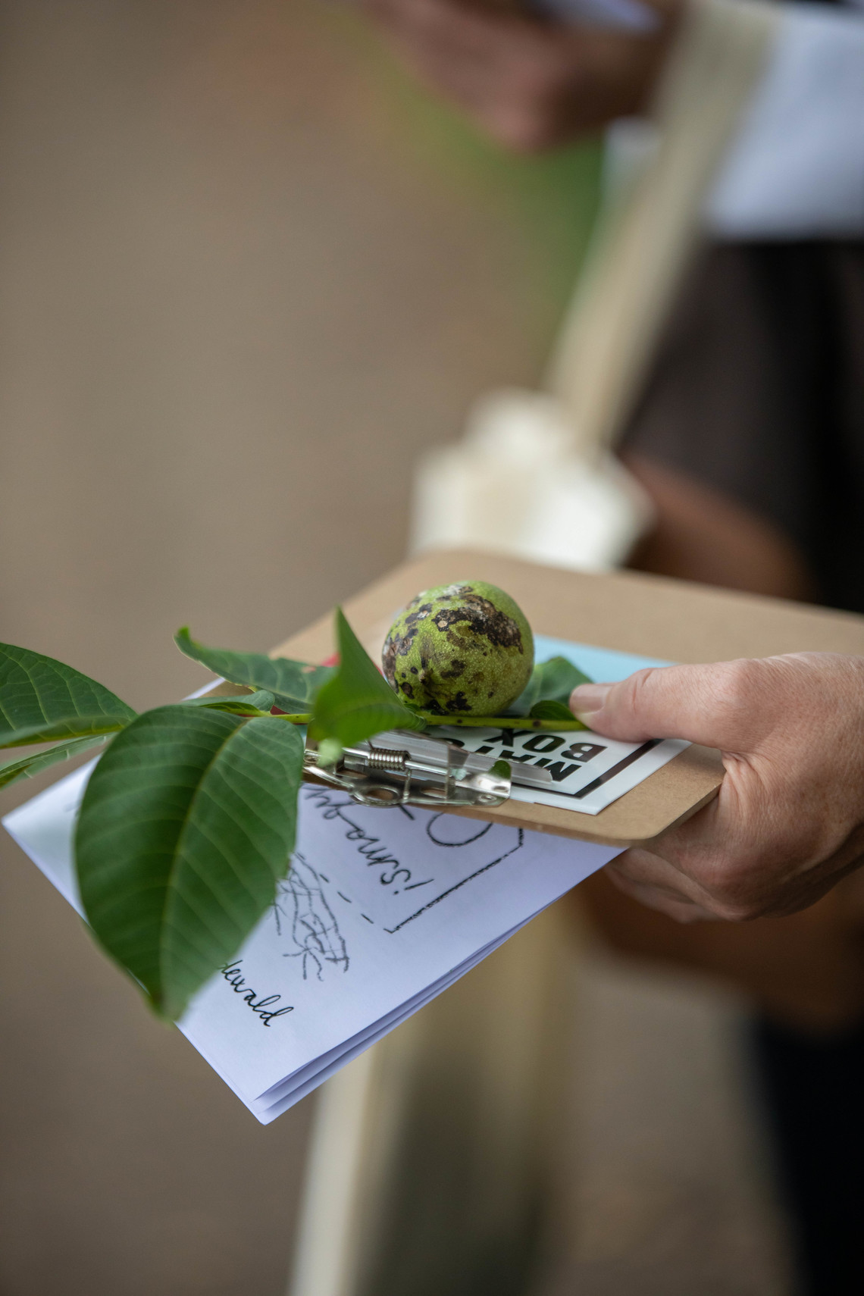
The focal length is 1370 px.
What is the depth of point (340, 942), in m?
0.449
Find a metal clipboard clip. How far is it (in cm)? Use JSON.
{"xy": [420, 774], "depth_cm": 41.9}
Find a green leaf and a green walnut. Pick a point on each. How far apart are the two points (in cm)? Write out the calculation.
Green leaf: pixel (186, 841), depth ≈ 36.5 cm
Green walnut: pixel (460, 651), depth ≈ 43.8 cm
Difference across the image ≈ 9.0 cm
Depth difference = 43.8 − 36.5 = 7.3 cm
Distance = √(difference across the image² + depth difference²) = √(9.0² + 7.3²) = 11.6 cm
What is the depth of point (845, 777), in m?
0.475
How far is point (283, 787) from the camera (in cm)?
38.1
